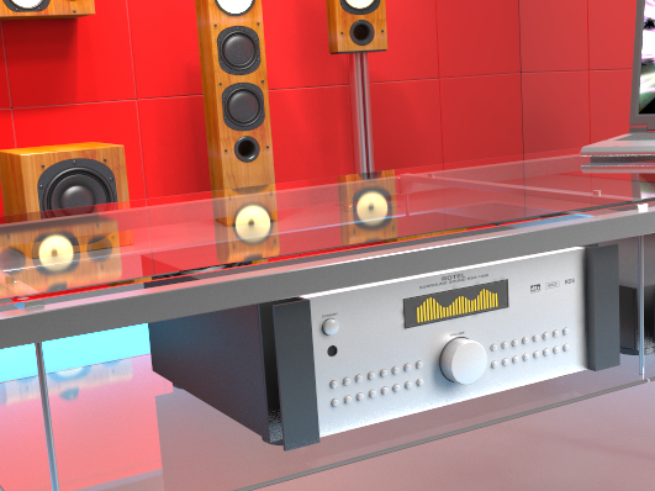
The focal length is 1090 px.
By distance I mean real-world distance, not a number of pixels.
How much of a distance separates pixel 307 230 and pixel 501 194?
296mm

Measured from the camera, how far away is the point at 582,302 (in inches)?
48.0

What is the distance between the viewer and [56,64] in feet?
14.3

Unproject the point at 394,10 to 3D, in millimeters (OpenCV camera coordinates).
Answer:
(310, -1084, 5075)

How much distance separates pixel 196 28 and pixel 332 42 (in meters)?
0.59

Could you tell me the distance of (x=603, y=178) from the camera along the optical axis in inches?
54.9

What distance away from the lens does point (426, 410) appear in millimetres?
1129

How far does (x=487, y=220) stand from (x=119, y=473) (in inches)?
17.4

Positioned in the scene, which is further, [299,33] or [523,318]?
[299,33]

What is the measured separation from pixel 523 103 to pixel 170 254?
466 centimetres

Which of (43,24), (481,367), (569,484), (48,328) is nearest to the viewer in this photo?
(48,328)

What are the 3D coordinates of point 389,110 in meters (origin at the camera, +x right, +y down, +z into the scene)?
(0.29, -0.63, 5.12)

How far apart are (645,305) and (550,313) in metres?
0.17

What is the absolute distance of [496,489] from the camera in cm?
216

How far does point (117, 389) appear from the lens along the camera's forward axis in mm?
1346

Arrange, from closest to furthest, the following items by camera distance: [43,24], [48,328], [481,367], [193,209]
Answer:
[48,328], [481,367], [193,209], [43,24]

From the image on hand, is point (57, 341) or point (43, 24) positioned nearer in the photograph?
point (57, 341)

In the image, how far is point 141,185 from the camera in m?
4.59

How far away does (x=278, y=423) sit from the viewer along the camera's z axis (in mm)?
1070

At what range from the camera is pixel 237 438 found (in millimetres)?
1134

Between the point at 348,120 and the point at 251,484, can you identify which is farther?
the point at 348,120

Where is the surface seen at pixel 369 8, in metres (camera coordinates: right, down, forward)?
(0.17, -0.94, 4.37)

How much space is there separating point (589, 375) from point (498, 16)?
14.2 feet
